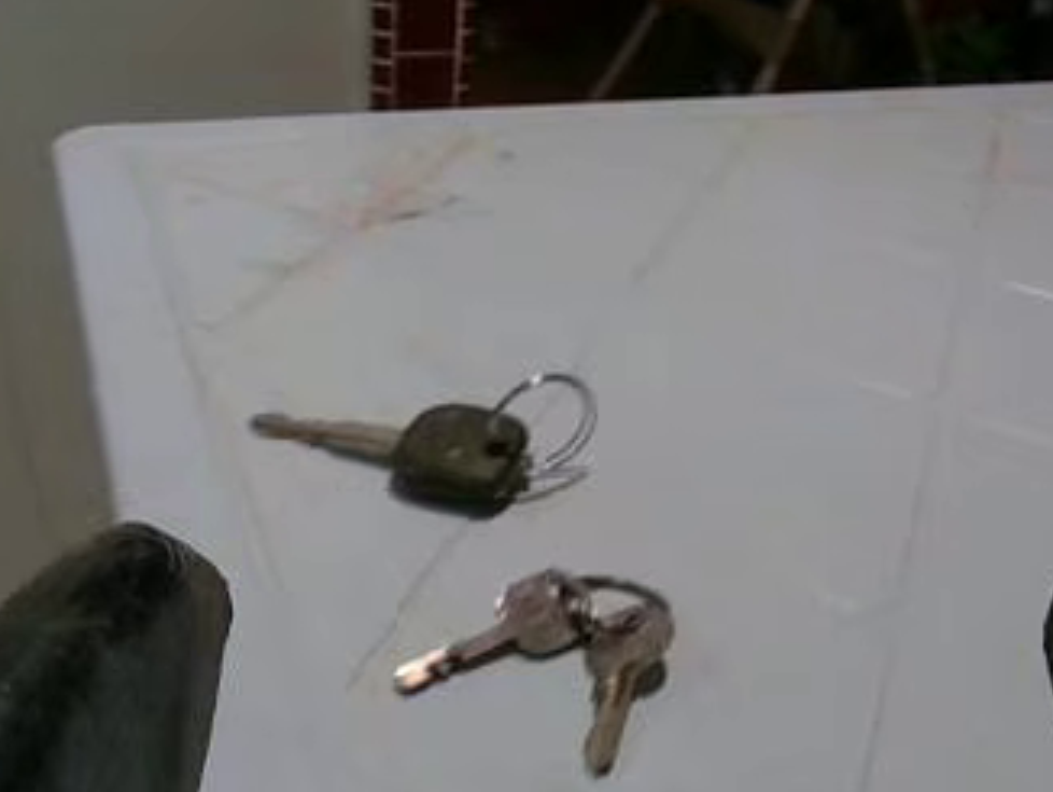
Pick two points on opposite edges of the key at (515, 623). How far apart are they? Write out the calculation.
Real span: about 4.4 cm
Endpoints: (407, 660), (588, 600)
Span in the image = sqrt((588 - 407)^2 + (660 - 600)^2) = 191 px
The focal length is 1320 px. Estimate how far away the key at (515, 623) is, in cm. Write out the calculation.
Depth = focal length * real span / span in the image = 1320 * 4.4 / 191 = 30.4 cm
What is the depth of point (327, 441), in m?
0.362
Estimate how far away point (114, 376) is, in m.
0.382
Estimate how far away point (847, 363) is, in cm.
42.6
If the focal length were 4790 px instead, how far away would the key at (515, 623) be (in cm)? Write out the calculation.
Depth = focal length * real span / span in the image = 4790 * 4.4 / 191 = 110.3 cm
